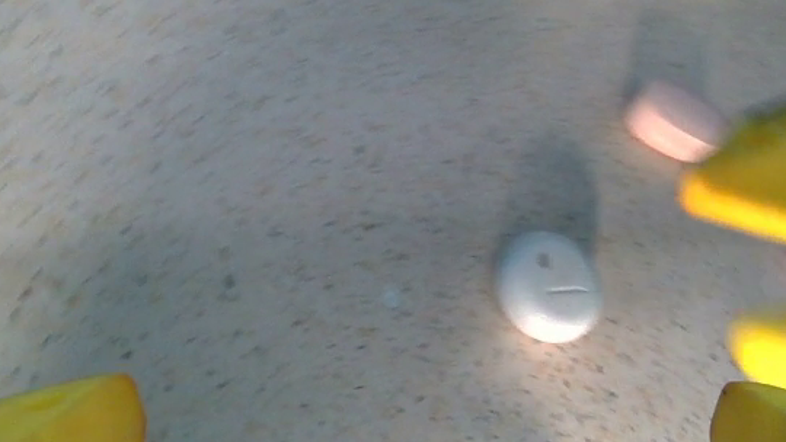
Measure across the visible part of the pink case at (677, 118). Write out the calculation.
Actual size: about 3.9 cm
Endpoints: (657, 150), (692, 95)
Apparent size = sqrt((692 - 657)^2 + (150 - 95)^2) = 65 px
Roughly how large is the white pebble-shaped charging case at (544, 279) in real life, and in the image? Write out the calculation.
Actual size: about 4.9 cm
Endpoints: (531, 231), (561, 342)
Apparent size = sqrt((561 - 531)^2 + (342 - 231)^2) = 115 px
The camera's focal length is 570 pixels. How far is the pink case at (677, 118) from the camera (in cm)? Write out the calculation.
Distance from the camera = focal length * actual size / apparent size = 570 * 3.9 / 65 = 34.2 cm
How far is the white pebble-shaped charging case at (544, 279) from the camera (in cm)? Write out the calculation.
Distance from the camera = focal length * actual size / apparent size = 570 * 4.9 / 115 = 24.3 cm
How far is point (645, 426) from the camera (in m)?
0.25
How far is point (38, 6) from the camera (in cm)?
23.6
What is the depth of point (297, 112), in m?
0.26
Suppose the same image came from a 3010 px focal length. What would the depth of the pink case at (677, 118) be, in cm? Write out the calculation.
Distance from the camera = focal length * actual size / apparent size = 3010 * 3.9 / 65 = 180.6 cm
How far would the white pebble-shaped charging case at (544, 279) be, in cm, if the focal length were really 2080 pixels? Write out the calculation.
Distance from the camera = focal length * actual size / apparent size = 2080 * 4.9 / 115 = 88.6 cm
